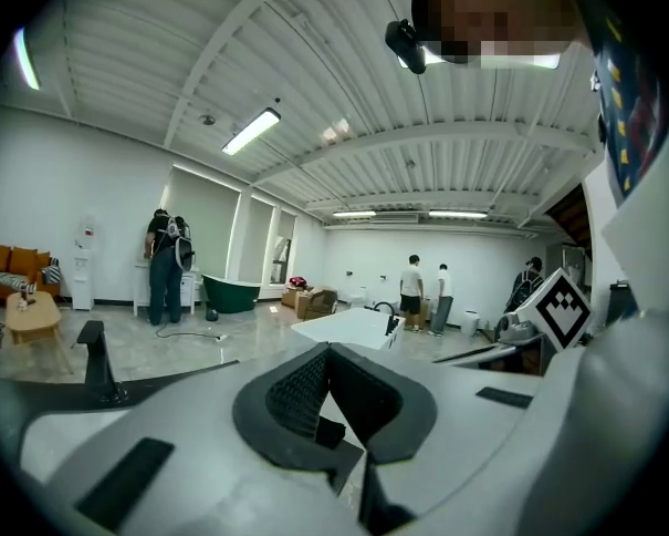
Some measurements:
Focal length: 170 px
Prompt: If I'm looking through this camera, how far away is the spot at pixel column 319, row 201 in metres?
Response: 4.40 m

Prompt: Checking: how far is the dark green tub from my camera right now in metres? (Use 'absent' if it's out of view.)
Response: 2.76 m

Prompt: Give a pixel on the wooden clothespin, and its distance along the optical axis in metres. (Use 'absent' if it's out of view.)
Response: absent

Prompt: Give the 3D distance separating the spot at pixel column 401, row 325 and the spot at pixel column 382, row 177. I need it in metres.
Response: 2.58 m

